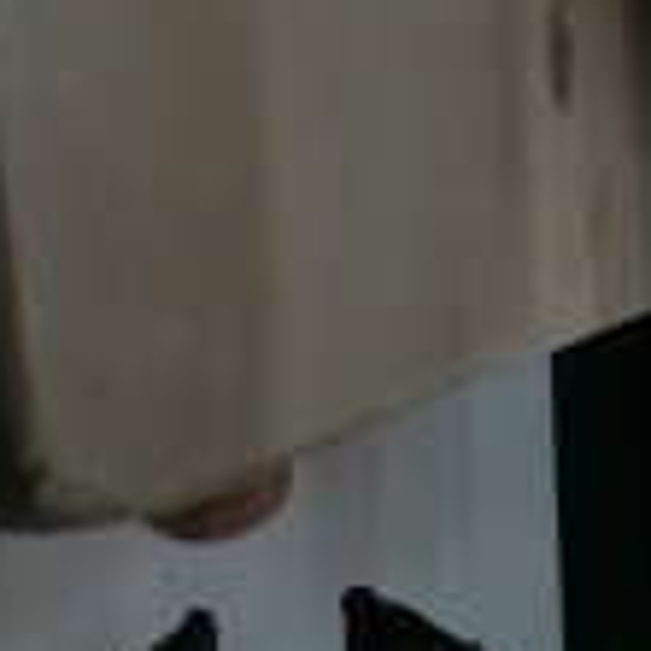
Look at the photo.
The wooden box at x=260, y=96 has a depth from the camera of 58 millimeters.
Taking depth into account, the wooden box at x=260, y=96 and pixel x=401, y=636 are 78 millimeters apart.
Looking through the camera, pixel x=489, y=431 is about 347 millimeters away.
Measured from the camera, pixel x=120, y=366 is 47 millimeters away.
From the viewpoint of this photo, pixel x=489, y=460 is 347 millimeters away.
